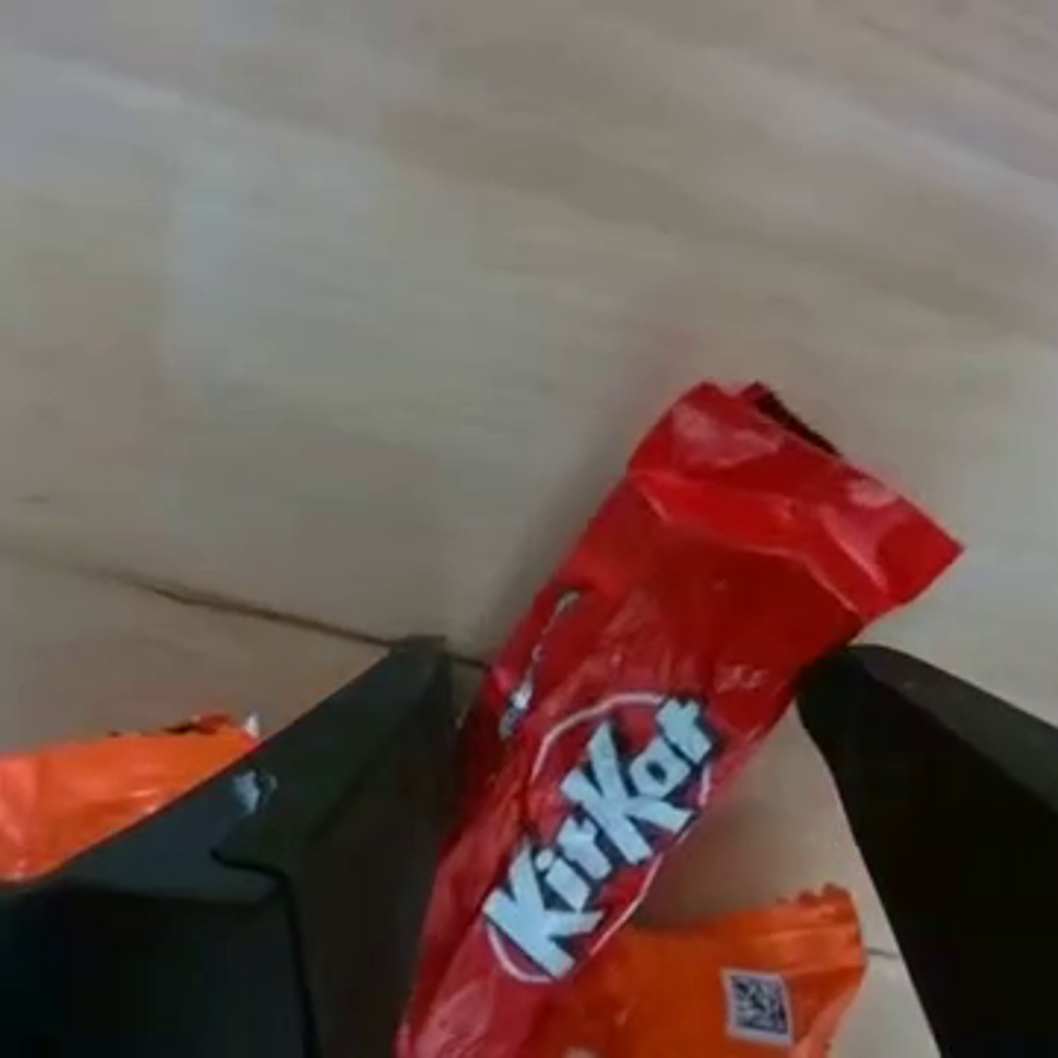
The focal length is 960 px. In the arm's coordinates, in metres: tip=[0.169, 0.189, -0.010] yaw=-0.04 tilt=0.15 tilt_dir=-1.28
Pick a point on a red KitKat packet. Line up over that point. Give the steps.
Red KitKat packet: pixel (650, 733)
Spot straight below the gripper: (666, 684)
Gap right in the picture ~ -0.003 m
Gap up in the picture ~ 0.004 m
Picture right, in the arm's axes = (cos(yaw), sin(yaw)) = (cos(-0.04), sin(-0.04)) = (0.999, -0.040)
Picture up, in the arm's axes = (-sin(yaw), cos(yaw)) = (0.040, 0.999)
Move = gap right * picture right + gap up * picture up = -0.003 * (0.999, -0.040) + 0.004 * (0.040, 0.999) = (-0.003, 0.004) m
Target = tip + move = (0.169, 0.189) + (-0.003, 0.004) = (0.166, 0.193) m
Distance to move = sqrt((-0.003)**2 + 0.004**2) = 0.005 m
Lined up to begin with (within 0.02 m)? 0.005 < 0.02, so yes
